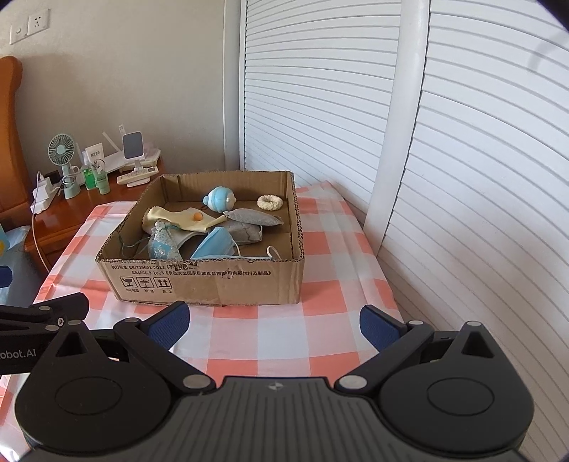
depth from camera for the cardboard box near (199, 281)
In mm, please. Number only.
282

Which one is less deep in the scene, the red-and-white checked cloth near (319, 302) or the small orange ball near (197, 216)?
red-and-white checked cloth

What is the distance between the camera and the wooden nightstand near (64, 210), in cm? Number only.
58.4

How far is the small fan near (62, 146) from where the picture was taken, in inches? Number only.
22.1

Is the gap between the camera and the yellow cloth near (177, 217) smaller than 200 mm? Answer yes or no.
No.

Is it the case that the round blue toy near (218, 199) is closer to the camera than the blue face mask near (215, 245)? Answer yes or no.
No.

